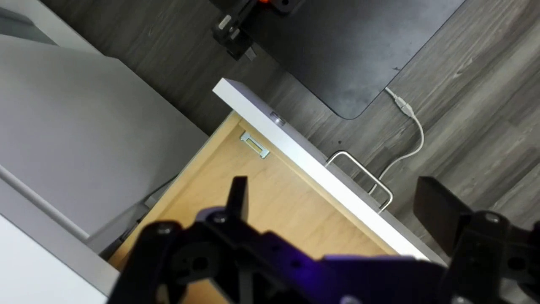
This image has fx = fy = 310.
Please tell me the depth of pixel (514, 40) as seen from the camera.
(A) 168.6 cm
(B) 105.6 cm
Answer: (B) 105.6 cm
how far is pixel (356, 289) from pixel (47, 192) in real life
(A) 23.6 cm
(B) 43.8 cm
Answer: (B) 43.8 cm
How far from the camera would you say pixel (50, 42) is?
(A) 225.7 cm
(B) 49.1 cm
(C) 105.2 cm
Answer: (C) 105.2 cm
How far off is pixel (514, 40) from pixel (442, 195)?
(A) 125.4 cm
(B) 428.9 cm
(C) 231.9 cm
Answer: (A) 125.4 cm
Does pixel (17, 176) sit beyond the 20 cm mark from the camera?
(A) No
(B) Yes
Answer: (B) Yes
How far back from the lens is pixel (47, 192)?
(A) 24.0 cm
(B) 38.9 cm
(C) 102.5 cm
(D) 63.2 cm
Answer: (B) 38.9 cm
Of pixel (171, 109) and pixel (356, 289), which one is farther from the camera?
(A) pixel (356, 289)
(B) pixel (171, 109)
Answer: (B) pixel (171, 109)
